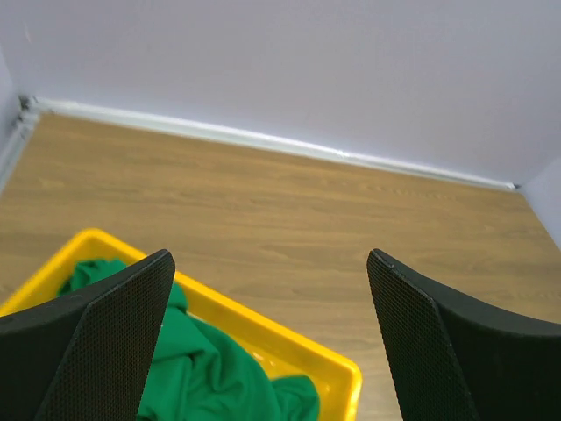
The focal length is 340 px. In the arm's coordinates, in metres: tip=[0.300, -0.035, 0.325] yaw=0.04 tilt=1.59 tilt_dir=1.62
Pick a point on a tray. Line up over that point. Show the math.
Tray: pixel (315, 352)
Spot straight below the gripper: (193, 394)
Offset right in the picture: about 0.131 m
Offset up in the picture: about 0.054 m
Picture right, in the arm's axes = (cos(yaw), sin(yaw)) = (cos(0.04), sin(0.04)) = (0.999, 0.040)
Picture up, in the arm's axes = (-sin(yaw), cos(yaw)) = (-0.040, 0.999)
Move = offset right * picture right + offset up * picture up = 0.131 * (0.999, 0.040) + 0.054 * (-0.040, 0.999) = (0.129, 0.059) m
New position = tip + move = (0.300, -0.035) + (0.129, 0.059) = (0.429, 0.024) m
Length of the move = sqrt(0.129^2 + 0.059^2) = 0.142 m
Lined up before moving (within 0.02 m)? 0.142 >= 0.02, so no
